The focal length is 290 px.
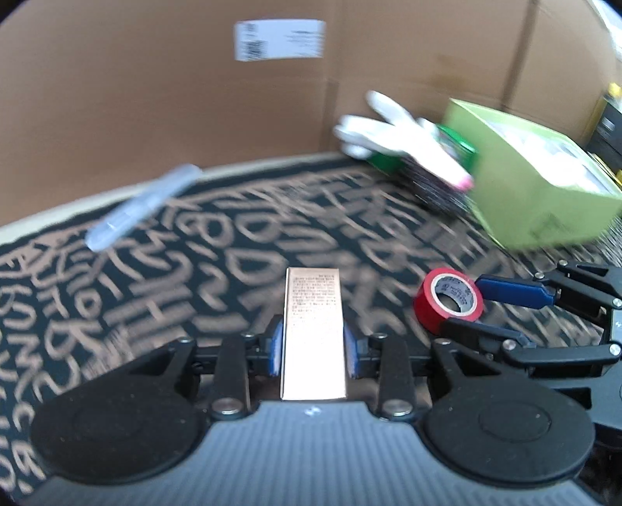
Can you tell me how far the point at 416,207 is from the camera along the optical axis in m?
0.278

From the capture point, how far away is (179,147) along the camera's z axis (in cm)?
26.5

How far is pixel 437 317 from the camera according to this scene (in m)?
0.168

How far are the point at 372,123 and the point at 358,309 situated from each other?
20.6cm

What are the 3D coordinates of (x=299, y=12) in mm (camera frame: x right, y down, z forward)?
(-13, -226, 204)

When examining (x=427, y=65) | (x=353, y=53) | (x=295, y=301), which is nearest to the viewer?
(x=295, y=301)

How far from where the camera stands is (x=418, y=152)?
0.256m

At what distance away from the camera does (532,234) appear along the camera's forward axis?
0.774ft

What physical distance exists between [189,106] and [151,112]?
0.039 metres

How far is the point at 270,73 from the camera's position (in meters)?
0.245

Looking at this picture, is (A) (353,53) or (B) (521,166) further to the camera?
(A) (353,53)

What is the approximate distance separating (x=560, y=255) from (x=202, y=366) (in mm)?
380

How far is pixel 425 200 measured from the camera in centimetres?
27.3

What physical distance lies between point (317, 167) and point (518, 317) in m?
0.252

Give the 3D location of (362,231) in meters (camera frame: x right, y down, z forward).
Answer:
(0.043, -0.018, 0.244)

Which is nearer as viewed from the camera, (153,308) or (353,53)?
(153,308)

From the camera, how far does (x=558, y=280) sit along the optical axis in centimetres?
14.4

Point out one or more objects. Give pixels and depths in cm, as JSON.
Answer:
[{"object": "grey pen", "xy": [143, 206], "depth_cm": 22.8}, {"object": "copper carton", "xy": [313, 331], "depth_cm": 13.2}]
